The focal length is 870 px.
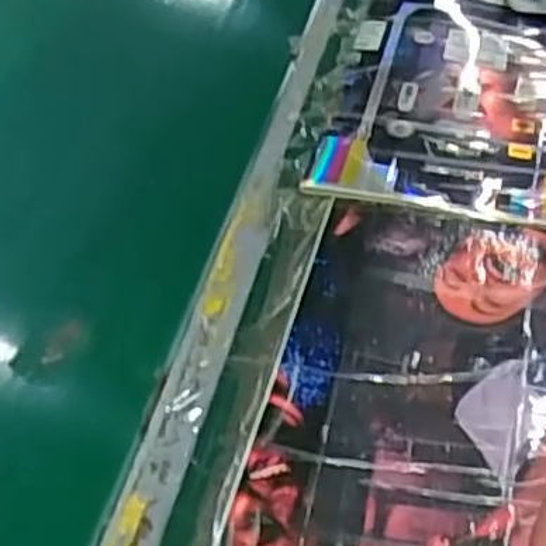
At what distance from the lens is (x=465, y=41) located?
0.540 m

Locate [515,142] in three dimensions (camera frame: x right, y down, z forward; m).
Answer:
(0.135, -0.073, 0.474)

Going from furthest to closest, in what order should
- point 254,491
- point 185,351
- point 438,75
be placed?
1. point 438,75
2. point 185,351
3. point 254,491

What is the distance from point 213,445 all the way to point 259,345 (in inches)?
2.09

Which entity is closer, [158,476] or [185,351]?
[158,476]

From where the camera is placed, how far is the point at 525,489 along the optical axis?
32.9cm

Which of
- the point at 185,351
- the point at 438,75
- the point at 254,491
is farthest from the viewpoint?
the point at 438,75

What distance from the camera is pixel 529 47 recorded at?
53.9 centimetres

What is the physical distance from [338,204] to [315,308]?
0.072 m

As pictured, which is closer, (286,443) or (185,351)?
(286,443)

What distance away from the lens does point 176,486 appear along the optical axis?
34.2 cm

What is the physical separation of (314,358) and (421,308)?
0.056 m

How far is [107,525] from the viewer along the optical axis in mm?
341

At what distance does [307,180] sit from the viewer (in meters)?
0.455

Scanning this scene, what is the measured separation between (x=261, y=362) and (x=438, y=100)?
0.679 ft

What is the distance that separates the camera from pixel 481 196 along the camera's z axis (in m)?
0.443

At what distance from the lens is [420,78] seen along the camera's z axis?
1.688 feet

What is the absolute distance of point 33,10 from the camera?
88.7 centimetres

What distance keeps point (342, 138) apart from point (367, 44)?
3.97 inches

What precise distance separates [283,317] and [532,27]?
0.289 m

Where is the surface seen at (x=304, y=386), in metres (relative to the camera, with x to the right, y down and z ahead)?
(0.014, 0.048, 0.369)

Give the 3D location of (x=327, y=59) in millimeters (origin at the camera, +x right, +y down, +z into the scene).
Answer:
(34, -128, 526)
